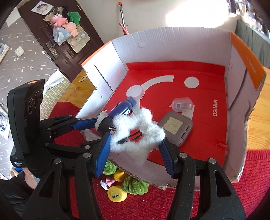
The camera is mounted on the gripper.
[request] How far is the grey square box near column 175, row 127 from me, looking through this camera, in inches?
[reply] The camera is separated from the grey square box near column 175, row 127 by 5.2 in.
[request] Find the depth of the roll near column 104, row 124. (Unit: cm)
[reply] The camera sees the roll near column 104, row 124 at a depth of 16.4 cm.
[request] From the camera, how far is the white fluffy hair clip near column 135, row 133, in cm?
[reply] Seen from the camera, the white fluffy hair clip near column 135, row 133 lies at a depth of 11.5 cm.
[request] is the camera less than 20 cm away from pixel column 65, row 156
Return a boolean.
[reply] true
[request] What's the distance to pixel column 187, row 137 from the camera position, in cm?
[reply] The range from the camera to pixel column 187, row 137 is 13.3 cm.
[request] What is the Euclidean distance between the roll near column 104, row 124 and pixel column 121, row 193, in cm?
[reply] The real-world distance between the roll near column 104, row 124 and pixel column 121, row 193 is approximately 11.4 cm.
